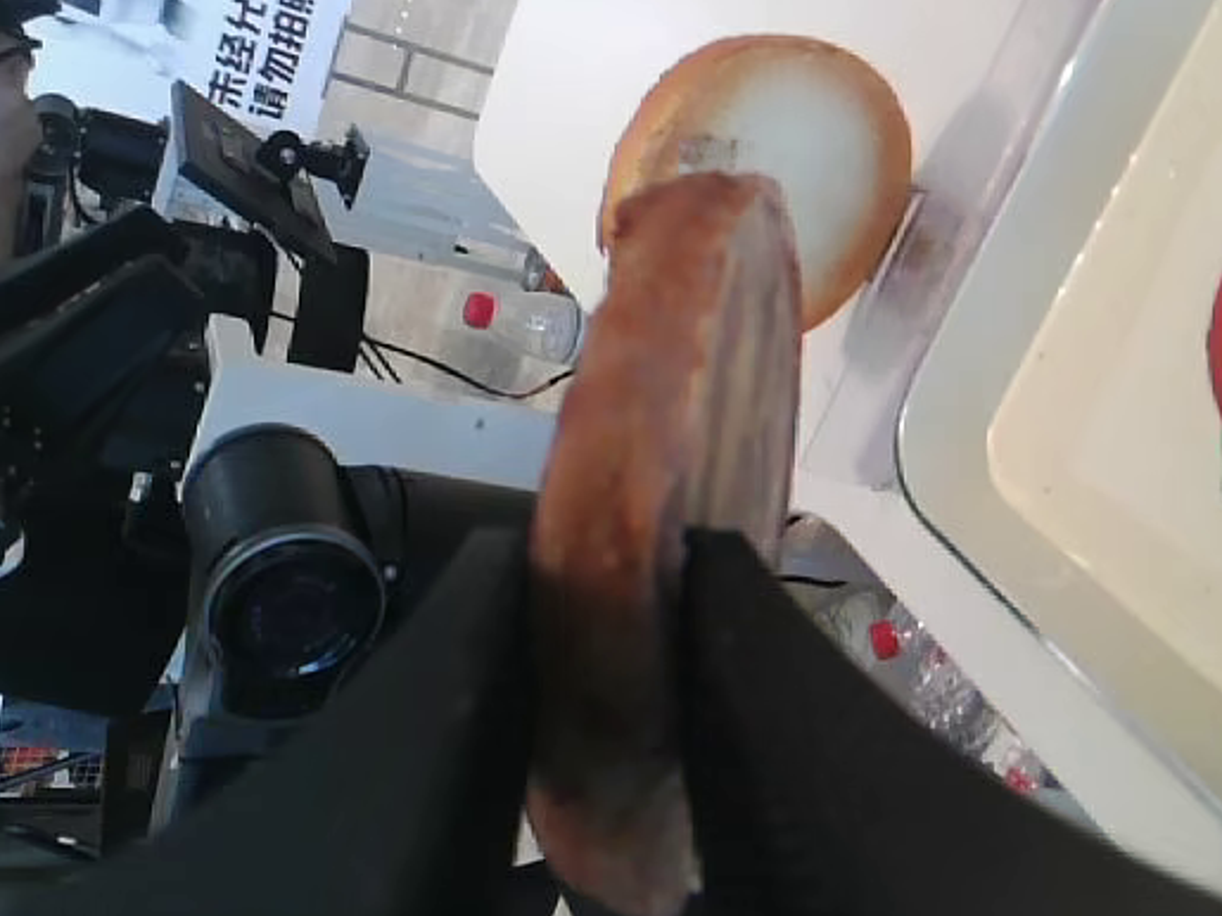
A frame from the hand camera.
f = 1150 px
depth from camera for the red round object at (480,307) Depth: 1104 mm.
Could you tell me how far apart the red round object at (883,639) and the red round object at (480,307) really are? Looks like 764 mm.
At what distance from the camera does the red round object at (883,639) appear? That's 386 mm.
